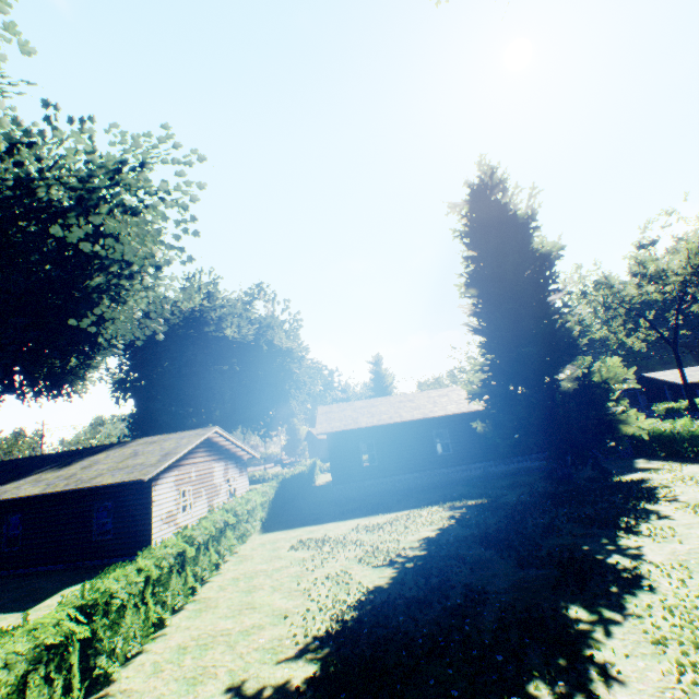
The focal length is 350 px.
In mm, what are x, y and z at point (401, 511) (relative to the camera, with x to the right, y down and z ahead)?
(2628, 8215, 17703)

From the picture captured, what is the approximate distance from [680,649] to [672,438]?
20.9 metres

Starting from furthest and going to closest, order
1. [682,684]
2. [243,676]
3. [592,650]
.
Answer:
1. [243,676]
2. [592,650]
3. [682,684]

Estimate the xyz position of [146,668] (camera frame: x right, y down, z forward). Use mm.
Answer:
(-4234, 6677, 7305)

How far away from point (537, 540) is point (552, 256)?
1768 cm

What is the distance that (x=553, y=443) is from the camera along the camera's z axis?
19.7m

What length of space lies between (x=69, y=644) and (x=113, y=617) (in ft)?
3.29

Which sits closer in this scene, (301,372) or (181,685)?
(181,685)

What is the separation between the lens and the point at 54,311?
14.9m

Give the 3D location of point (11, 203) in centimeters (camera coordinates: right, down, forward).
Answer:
(-1350, -582, 1396)

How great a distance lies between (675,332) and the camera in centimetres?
3947

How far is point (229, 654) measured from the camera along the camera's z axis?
7.37m

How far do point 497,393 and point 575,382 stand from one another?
468 cm

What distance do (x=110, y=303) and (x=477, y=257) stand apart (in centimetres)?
1975

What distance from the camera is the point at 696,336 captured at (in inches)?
3120

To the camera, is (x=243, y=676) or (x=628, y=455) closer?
(x=243, y=676)

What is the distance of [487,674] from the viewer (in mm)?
5711

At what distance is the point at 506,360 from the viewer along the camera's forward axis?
2052cm

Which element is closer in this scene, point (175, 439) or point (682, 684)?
point (682, 684)

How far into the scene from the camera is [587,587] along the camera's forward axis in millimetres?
7871

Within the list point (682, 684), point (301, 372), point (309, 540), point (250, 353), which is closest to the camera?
point (682, 684)

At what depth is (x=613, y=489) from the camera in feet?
51.9

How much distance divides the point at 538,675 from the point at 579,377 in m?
16.9
